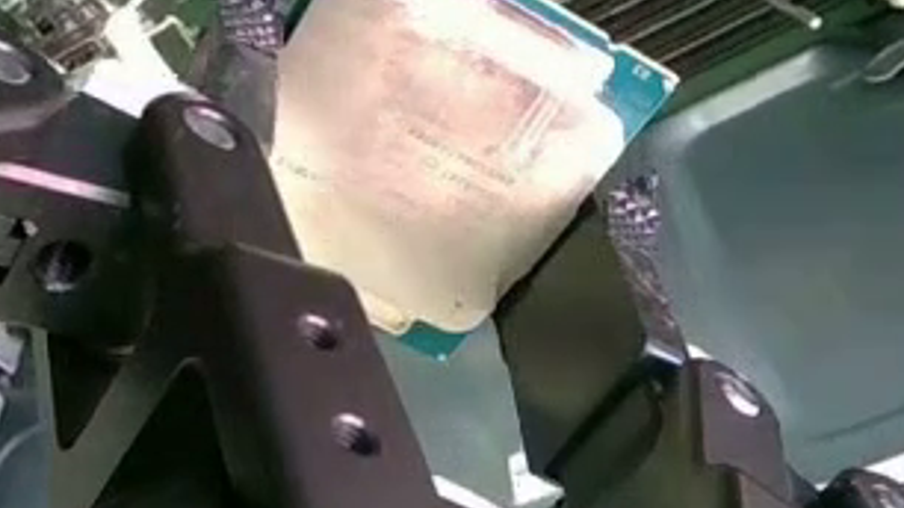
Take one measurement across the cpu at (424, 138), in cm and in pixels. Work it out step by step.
Actual size ≈ 4.2 cm
Edges: (280, 53), (567, 223)
Apparent size = √((567 - 280)² + (223 - 53)²) = 334 px
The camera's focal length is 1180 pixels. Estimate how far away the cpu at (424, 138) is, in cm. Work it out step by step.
Depth = focal length · actual size / apparent size = 1180 · 4.2 / 334 = 14.8 cm
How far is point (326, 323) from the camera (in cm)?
8.8
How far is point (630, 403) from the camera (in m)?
0.13
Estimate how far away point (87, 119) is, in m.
0.11
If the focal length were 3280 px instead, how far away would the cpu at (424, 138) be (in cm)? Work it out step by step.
Depth = focal length · actual size / apparent size = 3280 · 4.2 / 334 = 41.2 cm
